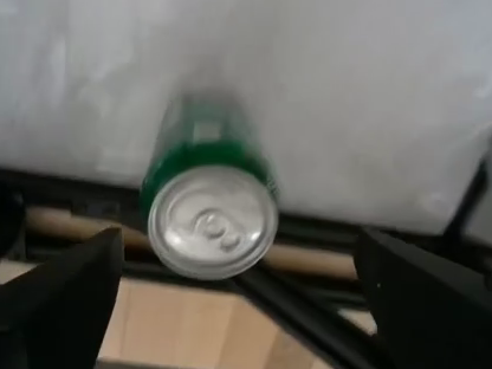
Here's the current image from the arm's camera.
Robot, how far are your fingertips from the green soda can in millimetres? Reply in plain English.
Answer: About 48 mm from the green soda can.
